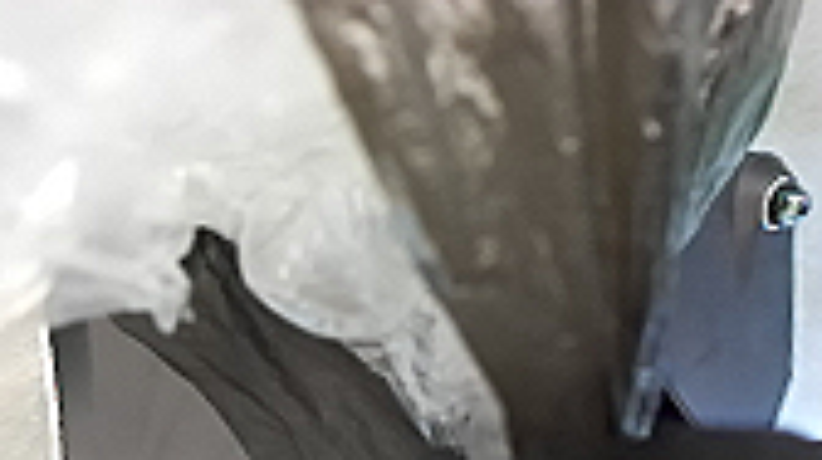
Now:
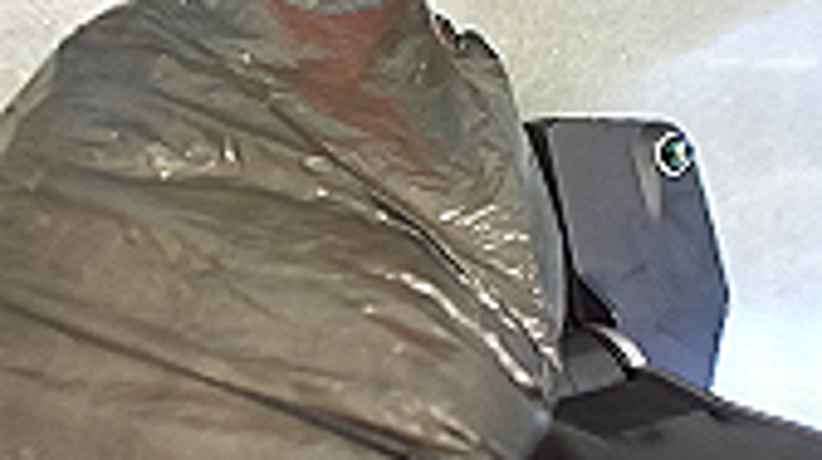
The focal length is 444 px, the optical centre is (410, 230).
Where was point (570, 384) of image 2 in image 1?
out of view
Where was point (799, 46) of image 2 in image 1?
out of view
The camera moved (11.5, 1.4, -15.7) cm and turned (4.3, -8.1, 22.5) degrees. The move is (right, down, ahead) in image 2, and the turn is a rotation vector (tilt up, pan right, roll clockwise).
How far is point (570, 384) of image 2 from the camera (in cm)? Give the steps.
Same point in image 1: out of view, so can't triangulate
Depth ≈ 35.1 cm
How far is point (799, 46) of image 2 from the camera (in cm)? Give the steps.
Same point in image 1: out of view, so can't triangulate
Depth ≈ 114.7 cm
